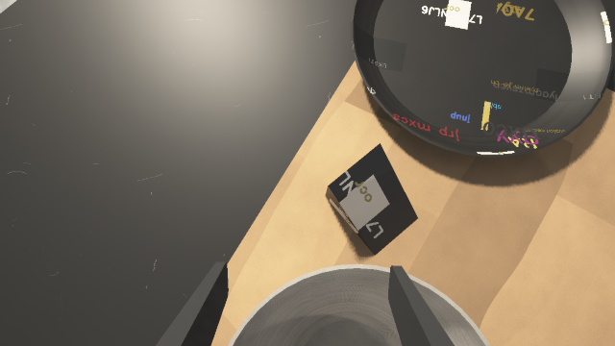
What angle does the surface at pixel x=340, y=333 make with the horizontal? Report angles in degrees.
0
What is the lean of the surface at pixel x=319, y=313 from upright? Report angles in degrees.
39
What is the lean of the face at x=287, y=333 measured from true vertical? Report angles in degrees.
37
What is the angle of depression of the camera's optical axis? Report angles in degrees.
79
